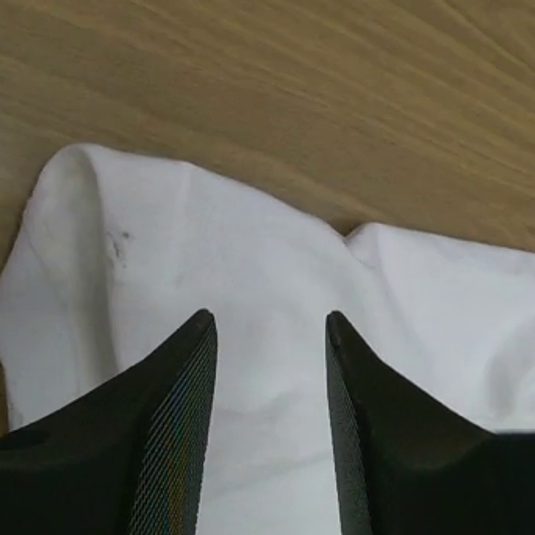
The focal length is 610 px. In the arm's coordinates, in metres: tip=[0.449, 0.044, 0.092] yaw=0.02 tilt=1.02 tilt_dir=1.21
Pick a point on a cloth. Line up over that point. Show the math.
Cloth: at (527, 341)
Going straight down, the gripper lands at: (168, 310)
Error right in the picture: about 0.185 m
Error up in the picture: about -0.022 m
Picture right, in the arm's axes = (cos(yaw), sin(yaw)) = (cos(0.02), sin(0.02)) = (1.000, 0.020)
Picture up, in the arm's axes = (-sin(yaw), cos(yaw)) = (-0.020, 1.000)
Move = error right * picture right + error up * picture up = 0.185 * (1.000, 0.020) + (-0.022) * (-0.020, 1.000) = (0.185, -0.018) m
New position = tip + move = (0.449, 0.044) + (0.185, -0.018) = (0.634, 0.026) m
Distance to move = sqrt(0.185^2 + (-0.018)^2) = 0.186 m
Lined up before moving (within 0.02 m)? 0.186 >= 0.02, so no
